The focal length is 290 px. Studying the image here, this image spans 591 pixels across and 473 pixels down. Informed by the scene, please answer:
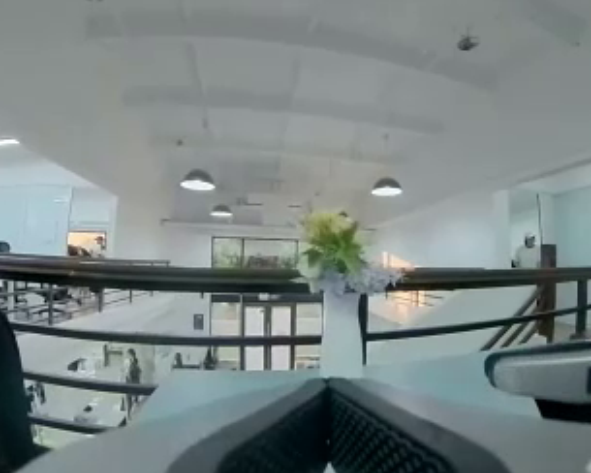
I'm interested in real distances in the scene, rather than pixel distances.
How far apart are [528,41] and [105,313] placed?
6.729 m

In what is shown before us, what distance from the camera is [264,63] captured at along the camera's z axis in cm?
356.6

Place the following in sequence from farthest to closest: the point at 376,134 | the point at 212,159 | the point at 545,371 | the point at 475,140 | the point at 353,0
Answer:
the point at 212,159
the point at 376,134
the point at 475,140
the point at 353,0
the point at 545,371

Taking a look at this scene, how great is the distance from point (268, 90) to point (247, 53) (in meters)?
0.795

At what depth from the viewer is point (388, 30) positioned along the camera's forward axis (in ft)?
9.324

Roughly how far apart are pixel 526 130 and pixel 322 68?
116.92 inches

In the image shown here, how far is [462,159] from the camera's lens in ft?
14.330

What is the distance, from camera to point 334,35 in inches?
119.80

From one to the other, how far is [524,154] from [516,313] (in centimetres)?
225.5

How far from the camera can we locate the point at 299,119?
4668 mm

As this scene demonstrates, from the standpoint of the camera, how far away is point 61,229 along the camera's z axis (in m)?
4.174

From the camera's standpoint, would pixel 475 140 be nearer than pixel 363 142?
Yes

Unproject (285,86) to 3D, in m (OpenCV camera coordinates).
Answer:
(-0.167, -2.207, 4.053)

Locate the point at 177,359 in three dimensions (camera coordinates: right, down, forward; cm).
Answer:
(-270.9, 276.9, 618.9)

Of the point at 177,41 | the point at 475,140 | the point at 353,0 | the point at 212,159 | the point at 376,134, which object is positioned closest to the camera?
the point at 353,0

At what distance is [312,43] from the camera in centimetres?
320.1

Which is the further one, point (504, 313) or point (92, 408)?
point (92, 408)

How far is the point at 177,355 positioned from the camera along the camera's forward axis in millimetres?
6205

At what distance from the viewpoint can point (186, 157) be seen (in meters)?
5.468

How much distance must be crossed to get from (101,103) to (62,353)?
3280 millimetres

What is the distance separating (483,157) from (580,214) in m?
2.021

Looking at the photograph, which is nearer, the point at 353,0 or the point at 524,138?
the point at 353,0

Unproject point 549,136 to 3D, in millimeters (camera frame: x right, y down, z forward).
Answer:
(3324, -1353, 2969)
